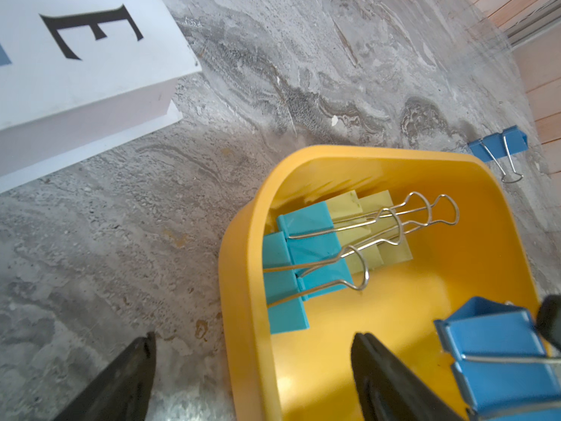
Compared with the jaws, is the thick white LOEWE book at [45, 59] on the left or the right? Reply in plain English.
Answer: Looks like left.
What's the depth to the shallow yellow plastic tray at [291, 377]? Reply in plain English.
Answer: Around 0.146 metres.
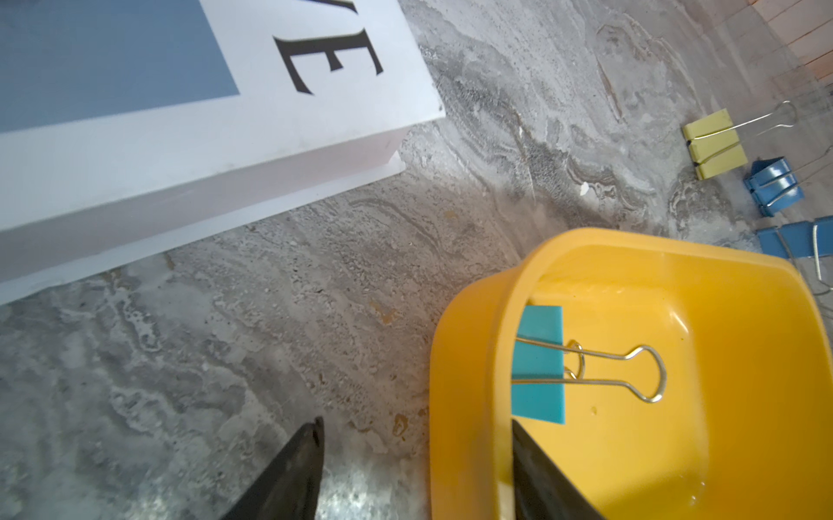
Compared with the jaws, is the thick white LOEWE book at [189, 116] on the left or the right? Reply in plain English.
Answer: Looks like left.
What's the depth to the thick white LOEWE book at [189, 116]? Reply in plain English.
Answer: Around 0.076 metres.
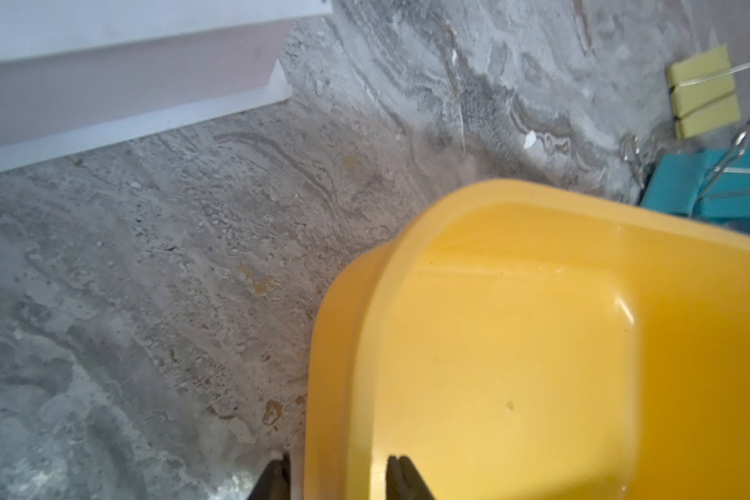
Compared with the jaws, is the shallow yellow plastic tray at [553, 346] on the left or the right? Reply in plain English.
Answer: Looks like right.
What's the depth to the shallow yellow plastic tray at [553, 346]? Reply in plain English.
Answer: Around 0.176 metres.
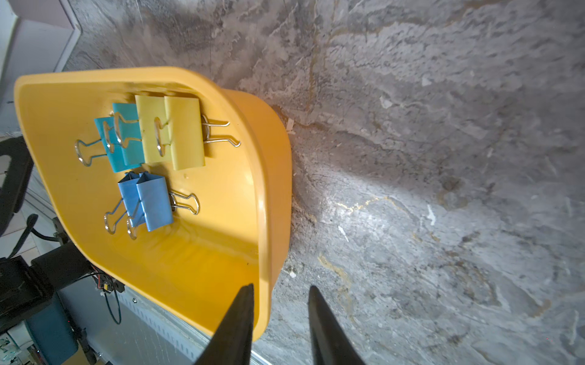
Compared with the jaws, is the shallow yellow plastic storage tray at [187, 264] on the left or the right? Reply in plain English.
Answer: Looks like left.
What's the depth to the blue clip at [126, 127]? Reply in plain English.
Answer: Around 0.177 metres.
